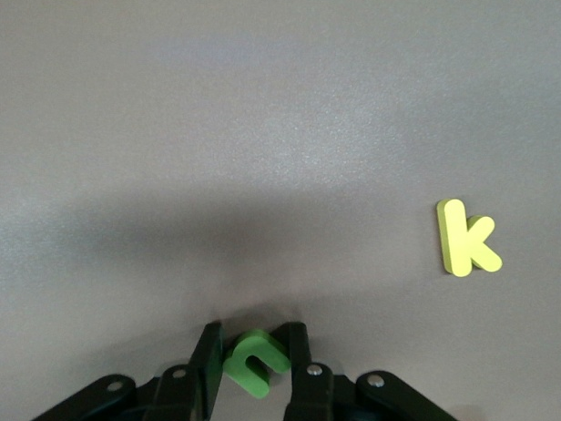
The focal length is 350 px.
Q1. Depth of the small green letter seen at (243, 368) from the viewer?
[1] 148 mm
[2] 88 mm
A1. [1]

Q2. Depth of the point at (483, 159) from the viewer?
[1] 89 mm
[2] 154 mm
A2. [2]

Q3. Depth of the point at (277, 408) from the viewer?
[1] 158 mm
[2] 346 mm
[3] 758 mm
A3. [1]

